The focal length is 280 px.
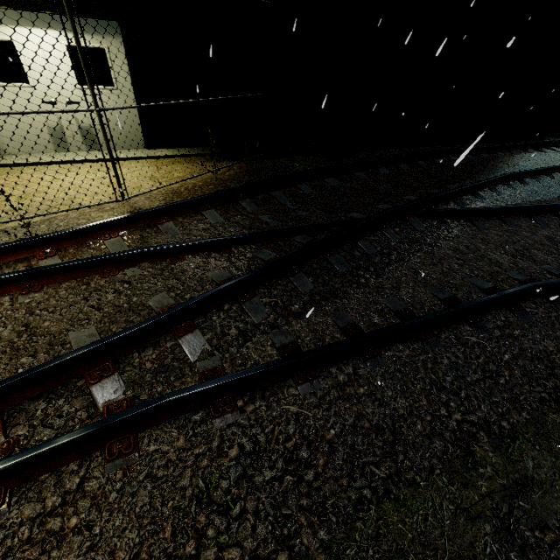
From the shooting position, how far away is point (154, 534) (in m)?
1.72

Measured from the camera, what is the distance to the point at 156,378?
7.94 feet

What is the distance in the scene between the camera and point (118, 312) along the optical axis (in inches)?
115

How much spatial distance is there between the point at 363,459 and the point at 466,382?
1363 millimetres

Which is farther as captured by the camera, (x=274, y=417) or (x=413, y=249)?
(x=413, y=249)

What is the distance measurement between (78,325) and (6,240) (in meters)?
2.21

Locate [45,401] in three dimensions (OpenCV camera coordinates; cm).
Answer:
(-183, 95, 219)

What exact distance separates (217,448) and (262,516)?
52 centimetres

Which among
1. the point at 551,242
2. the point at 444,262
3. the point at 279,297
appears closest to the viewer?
the point at 279,297

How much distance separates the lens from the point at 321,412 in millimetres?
2348

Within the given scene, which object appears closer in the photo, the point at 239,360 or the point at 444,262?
the point at 239,360

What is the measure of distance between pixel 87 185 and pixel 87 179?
34cm

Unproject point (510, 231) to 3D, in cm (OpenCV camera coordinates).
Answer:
(434, -91, 527)

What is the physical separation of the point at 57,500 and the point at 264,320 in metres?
2.00

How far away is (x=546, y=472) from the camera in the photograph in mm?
2281

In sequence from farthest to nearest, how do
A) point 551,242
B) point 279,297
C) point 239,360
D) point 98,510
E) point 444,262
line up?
point 551,242, point 444,262, point 279,297, point 239,360, point 98,510

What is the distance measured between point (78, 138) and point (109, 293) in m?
5.79

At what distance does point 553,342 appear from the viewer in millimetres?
3227

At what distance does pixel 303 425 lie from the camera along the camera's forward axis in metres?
2.26

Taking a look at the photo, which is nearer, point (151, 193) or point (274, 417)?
point (274, 417)

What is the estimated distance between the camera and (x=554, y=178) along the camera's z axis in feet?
26.7

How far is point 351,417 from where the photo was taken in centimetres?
236

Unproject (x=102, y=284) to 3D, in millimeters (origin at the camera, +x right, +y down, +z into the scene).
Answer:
(-2037, 55, 3219)
